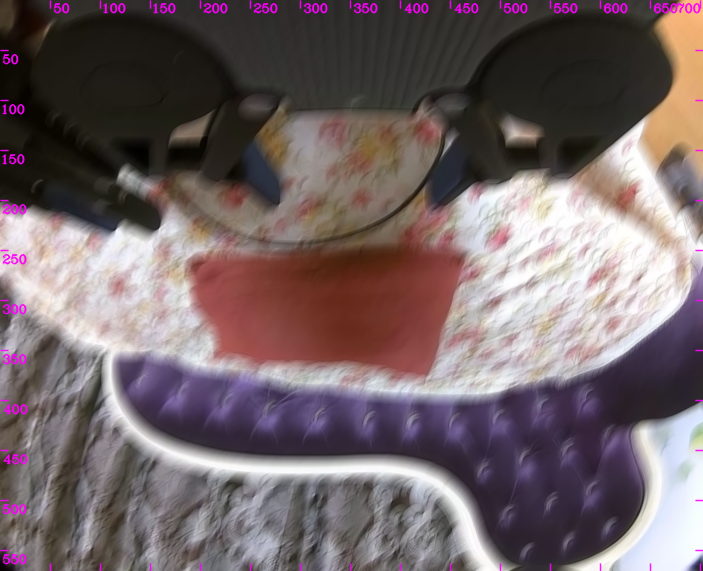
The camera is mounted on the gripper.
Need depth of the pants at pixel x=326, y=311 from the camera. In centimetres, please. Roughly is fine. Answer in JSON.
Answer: {"result_cm": 34}
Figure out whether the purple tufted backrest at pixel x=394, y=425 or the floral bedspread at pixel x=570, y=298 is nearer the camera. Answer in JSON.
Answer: {"result": "floral bedspread"}
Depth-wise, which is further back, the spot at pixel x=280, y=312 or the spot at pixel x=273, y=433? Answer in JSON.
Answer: {"result": "spot at pixel x=273, y=433"}
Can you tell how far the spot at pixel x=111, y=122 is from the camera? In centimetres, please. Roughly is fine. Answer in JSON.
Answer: {"result_cm": 5}
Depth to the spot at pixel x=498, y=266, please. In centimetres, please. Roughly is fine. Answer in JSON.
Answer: {"result_cm": 32}
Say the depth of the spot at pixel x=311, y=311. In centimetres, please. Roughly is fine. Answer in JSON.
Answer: {"result_cm": 34}
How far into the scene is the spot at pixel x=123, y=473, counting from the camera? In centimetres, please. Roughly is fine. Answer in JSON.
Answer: {"result_cm": 49}
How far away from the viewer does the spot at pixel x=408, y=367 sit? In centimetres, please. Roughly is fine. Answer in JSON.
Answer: {"result_cm": 43}
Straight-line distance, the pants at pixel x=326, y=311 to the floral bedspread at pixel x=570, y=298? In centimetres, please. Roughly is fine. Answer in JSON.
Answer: {"result_cm": 31}
